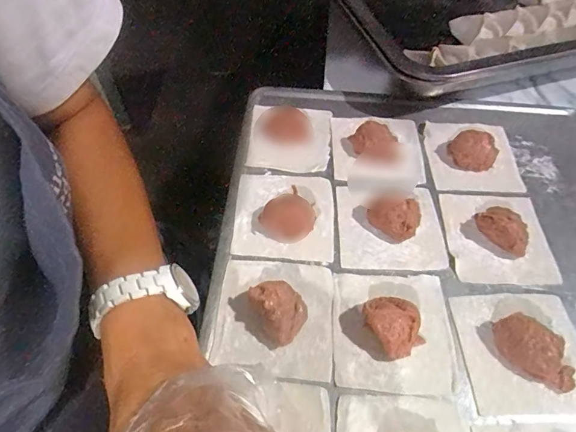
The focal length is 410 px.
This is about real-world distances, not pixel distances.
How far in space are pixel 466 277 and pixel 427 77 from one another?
17.6 centimetres

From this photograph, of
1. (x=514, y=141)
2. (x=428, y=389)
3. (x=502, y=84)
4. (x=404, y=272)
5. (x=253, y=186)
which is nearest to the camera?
(x=428, y=389)

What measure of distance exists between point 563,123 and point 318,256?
28.1 centimetres

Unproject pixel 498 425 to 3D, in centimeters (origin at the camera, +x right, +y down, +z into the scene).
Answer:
(12.5, 12.5, 24.4)

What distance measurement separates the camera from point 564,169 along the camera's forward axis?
14.16 inches

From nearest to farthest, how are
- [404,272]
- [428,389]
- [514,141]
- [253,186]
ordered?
[428,389]
[404,272]
[253,186]
[514,141]

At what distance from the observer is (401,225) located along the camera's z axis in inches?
12.12

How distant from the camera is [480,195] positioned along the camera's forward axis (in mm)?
345

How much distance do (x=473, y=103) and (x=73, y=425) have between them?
0.424m

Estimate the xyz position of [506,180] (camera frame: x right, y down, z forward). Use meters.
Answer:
(0.190, -0.031, 0.356)

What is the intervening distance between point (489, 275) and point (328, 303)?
12.2 cm

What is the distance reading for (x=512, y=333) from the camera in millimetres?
260

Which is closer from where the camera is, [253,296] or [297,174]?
[253,296]

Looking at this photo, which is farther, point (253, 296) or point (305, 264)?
point (305, 264)

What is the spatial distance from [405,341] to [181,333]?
0.450 ft

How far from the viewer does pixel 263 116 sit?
39.1 cm

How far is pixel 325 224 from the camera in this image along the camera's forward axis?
1.069ft

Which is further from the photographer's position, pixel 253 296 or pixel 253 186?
pixel 253 186

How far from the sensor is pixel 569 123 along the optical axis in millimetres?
393

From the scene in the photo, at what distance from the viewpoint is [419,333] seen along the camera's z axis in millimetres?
275

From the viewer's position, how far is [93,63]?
0.257 m

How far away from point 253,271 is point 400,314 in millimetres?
106

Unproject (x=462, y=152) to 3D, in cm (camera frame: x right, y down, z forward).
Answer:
(15.8, -5.7, 37.0)
